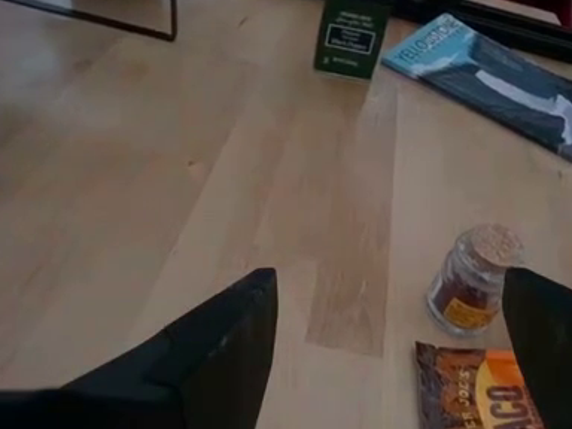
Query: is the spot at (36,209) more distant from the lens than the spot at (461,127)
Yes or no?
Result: No.
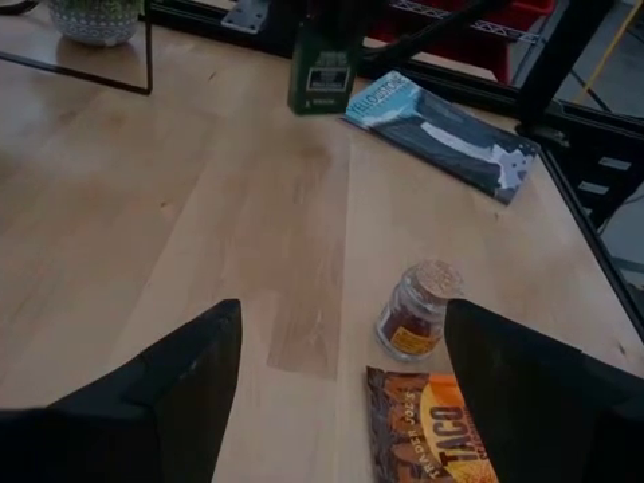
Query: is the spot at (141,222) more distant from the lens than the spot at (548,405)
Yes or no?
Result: Yes.
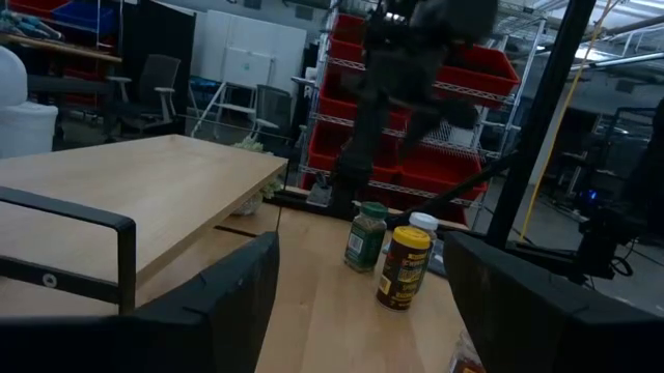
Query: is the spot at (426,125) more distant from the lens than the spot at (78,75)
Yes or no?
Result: No.
